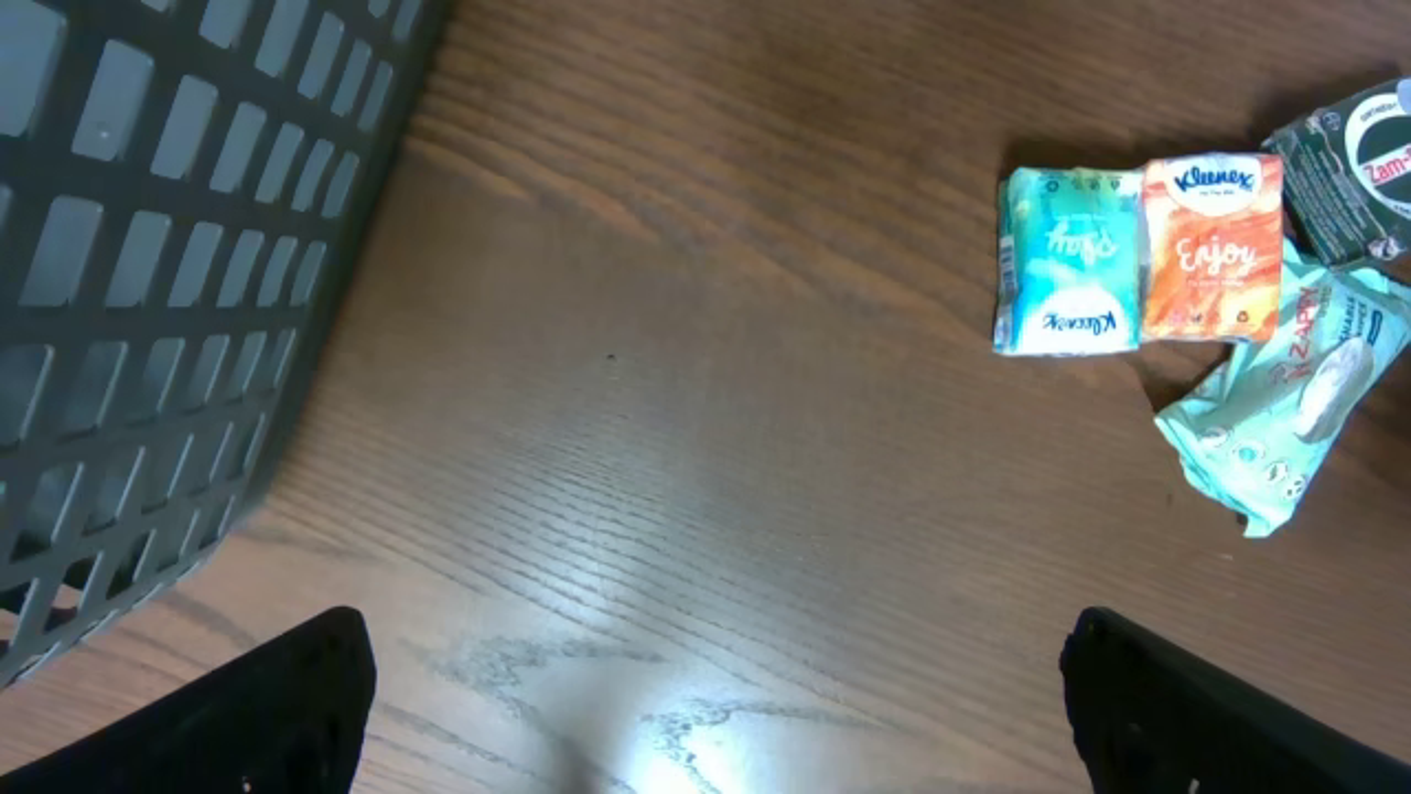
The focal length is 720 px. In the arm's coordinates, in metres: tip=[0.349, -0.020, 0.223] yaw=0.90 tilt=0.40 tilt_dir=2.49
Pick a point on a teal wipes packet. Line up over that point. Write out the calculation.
Teal wipes packet: at (1251, 431)
Going straight down, the gripper lands at: (714, 443)
Gap right in the image ≈ 0.214 m
Gap up in the image ≈ 0.012 m
Image right, in the arm's axes = (cos(yaw), sin(yaw)) = (cos(0.90), sin(0.90)) = (0.622, 0.783)
Image up, in the arm's axes = (-sin(yaw), cos(yaw)) = (-0.783, 0.622)
Move = gap right * image right + gap up * image up = 0.214 * (0.622, 0.783) + 0.012 * (-0.783, 0.622) = (0.124, 0.175) m
Goal = tip + move = (0.349, -0.020) + (0.124, 0.175) = (0.473, 0.155) m
Length of the move = sqrt(0.124^2 + 0.175^2) = 0.214 m
Lined up to begin with (within 0.02 m)? 0.214 >= 0.02, so no
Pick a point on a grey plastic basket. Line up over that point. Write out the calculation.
Grey plastic basket: at (203, 113)
Going straight down, the gripper lands at: (714, 443)
Gap right in the image ≈ -0.132 m
Gap up in the image ≈ 0.101 m
Image right, in the arm's axes = (cos(yaw), sin(yaw)) = (cos(0.90), sin(0.90)) = (0.622, 0.783)
Image up, in the arm's axes = (-sin(yaw), cos(yaw)) = (-0.783, 0.622)
Move = gap right * image right + gap up * image up = -0.132 * (0.622, 0.783) + 0.101 * (-0.783, 0.622) = (-0.161, -0.041) m
Goal = tip + move = (0.349, -0.020) + (-0.161, -0.041) = (0.188, -0.061) m
Length of the move = sqrt((-0.161)^2 + (-0.041)^2) = 0.166 m
Lined up to begin with (within 0.02 m)? 0.166 >= 0.02, so no
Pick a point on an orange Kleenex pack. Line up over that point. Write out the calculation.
Orange Kleenex pack: at (1213, 195)
Going straight down, the gripper lands at: (714, 443)
Gap right in the image ≈ 0.196 m
Gap up in the image ≈ 0.105 m
Image right, in the arm's axes = (cos(yaw), sin(yaw)) = (cos(0.90), sin(0.90)) = (0.622, 0.783)
Image up, in the arm's axes = (-sin(yaw), cos(yaw)) = (-0.783, 0.622)
Move = gap right * image right + gap up * image up = 0.196 * (0.622, 0.783) + 0.105 * (-0.783, 0.622) = (0.040, 0.219) m
Goal = tip + move = (0.349, -0.020) + (0.040, 0.219) = (0.389, 0.199) m
Length of the move = sqrt(0.040^2 + 0.219^2) = 0.223 m
Lined up to begin with (within 0.02 m)? 0.223 >= 0.02, so no
